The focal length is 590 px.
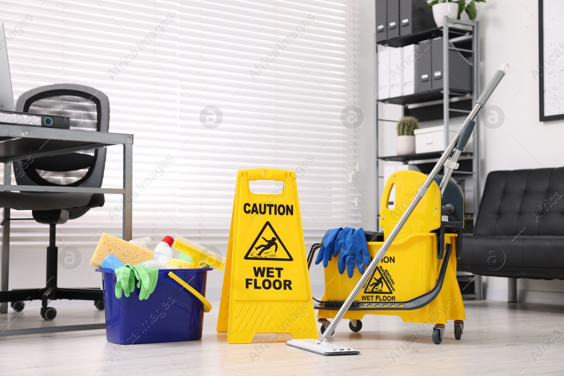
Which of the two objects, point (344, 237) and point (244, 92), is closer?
point (344, 237)

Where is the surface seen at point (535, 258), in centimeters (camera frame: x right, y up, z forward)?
(121, -34, 283)

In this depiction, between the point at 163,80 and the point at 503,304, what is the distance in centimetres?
239

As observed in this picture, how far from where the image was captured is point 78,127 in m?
2.93

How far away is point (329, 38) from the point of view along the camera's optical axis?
4.35 m

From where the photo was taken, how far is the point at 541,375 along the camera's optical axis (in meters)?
1.46

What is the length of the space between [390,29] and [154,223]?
6.41ft

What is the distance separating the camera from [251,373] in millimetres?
1468

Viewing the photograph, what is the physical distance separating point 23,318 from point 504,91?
2954mm

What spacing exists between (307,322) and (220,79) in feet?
7.37

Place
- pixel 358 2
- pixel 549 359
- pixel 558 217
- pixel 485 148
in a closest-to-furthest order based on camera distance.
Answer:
pixel 549 359, pixel 558 217, pixel 485 148, pixel 358 2

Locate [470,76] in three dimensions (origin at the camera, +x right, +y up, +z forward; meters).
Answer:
(1.18, 0.70, 3.70)

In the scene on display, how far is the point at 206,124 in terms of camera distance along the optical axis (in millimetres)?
3768

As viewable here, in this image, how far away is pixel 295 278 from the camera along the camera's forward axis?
203 centimetres

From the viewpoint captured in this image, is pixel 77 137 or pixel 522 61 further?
pixel 522 61

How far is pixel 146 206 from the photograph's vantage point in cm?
351

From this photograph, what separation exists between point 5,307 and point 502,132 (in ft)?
9.67

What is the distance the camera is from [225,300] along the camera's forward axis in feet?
6.98

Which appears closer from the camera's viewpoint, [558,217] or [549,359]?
[549,359]

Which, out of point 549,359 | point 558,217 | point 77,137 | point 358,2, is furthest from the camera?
point 358,2

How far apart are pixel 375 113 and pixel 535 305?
1.55 m

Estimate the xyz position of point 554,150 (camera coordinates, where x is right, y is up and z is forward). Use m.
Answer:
(1.55, 0.21, 3.36)

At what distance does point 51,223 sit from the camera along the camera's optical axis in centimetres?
272
